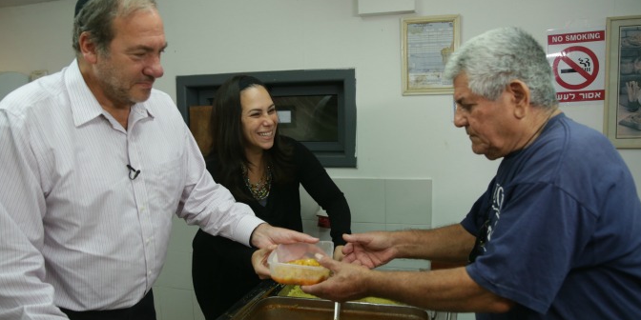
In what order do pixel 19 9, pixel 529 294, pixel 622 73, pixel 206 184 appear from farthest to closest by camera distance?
1. pixel 19 9
2. pixel 622 73
3. pixel 206 184
4. pixel 529 294

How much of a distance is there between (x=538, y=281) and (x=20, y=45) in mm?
3523

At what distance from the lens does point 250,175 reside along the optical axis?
2038mm

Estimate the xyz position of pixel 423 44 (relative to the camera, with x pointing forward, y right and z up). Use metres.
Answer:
(2.33, 0.56, 0.63)

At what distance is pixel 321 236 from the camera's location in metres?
2.64

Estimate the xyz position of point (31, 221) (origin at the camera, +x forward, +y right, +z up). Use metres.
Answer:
(1.09, -0.72, -0.15)

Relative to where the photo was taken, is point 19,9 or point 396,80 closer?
point 396,80

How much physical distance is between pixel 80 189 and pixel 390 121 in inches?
65.4

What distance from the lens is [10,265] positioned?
1.03 m

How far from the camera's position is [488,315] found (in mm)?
1226

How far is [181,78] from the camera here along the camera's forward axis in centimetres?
276

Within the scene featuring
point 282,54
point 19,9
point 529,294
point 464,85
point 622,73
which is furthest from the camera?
point 19,9

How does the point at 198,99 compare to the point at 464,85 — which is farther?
the point at 198,99

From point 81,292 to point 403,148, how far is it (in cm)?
172

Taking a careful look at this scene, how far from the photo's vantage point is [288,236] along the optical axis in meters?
1.61

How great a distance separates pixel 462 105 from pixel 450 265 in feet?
4.67

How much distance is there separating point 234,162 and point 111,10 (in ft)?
3.07

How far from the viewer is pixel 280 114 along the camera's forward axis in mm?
2806

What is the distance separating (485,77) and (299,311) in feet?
3.42

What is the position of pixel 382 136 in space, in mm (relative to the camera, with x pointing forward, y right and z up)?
(2471, 357, 134)

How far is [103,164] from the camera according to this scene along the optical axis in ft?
4.15

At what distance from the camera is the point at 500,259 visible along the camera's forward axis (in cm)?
97
